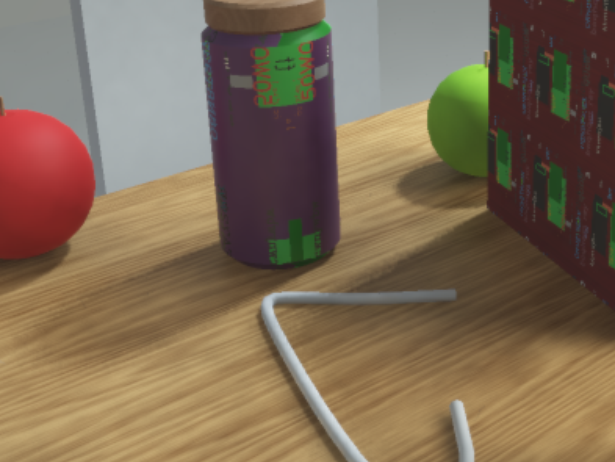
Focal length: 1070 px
(1) Assess if the box at (607, 21) is at a larger distance from the camera than the spot at pixel (86, 209).
Solution: no
(2) Assess if the jar at (271, 121) is at a larger distance from the camera than the spot at pixel (356, 108).
Solution: no
(3) Assess if the spot at pixel (226, 173) is at a larger distance from the camera than the spot at pixel (313, 404).
Solution: yes
(4) Depth to the spot at pixel (305, 184), please.
Solution: about 54.2 cm
(5) What's the camera's distance to the spot at pixel (213, 5)?
Solution: about 51.4 cm
(6) Quick one: depth of the spot at pixel (254, 184)?
Solution: about 53.9 cm
(7) I'm wondering how far the box at (607, 21) is from the jar at (271, 121).
Solution: about 16.6 cm
